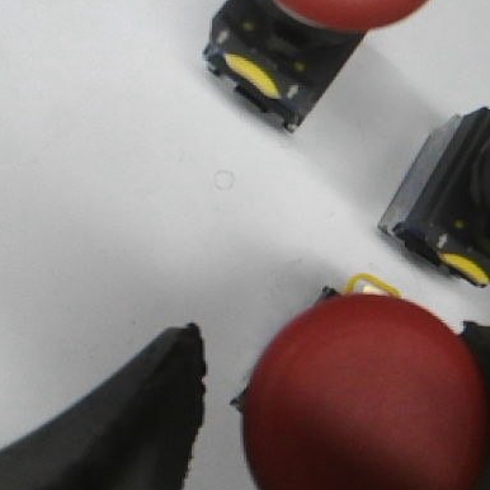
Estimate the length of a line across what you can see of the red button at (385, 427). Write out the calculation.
Physical size ≈ 3.6 cm
Endpoints: (253, 374), (481, 466)
Size in the image = √((481 − 253)² + (466 − 374)²) = 246 px
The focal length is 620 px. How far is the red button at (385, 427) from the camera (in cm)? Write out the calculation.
Distance = focal length × physical size ÷ size in the image = 620 × 3.6 ÷ 246 = 9.1 cm
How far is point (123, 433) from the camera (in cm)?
8.2
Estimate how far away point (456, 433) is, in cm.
9.1
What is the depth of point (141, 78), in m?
0.17
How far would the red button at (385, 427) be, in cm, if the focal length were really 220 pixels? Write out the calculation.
Distance = focal length × physical size ÷ size in the image = 220 × 3.6 ÷ 246 = 3.2 cm
